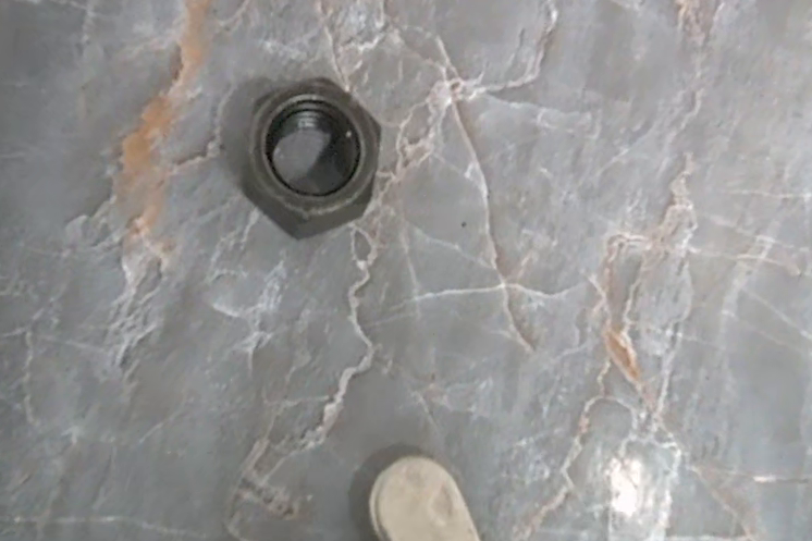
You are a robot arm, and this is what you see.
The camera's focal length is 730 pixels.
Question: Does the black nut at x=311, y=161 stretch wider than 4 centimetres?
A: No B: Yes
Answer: A

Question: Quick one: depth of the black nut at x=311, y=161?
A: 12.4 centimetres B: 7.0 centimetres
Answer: A

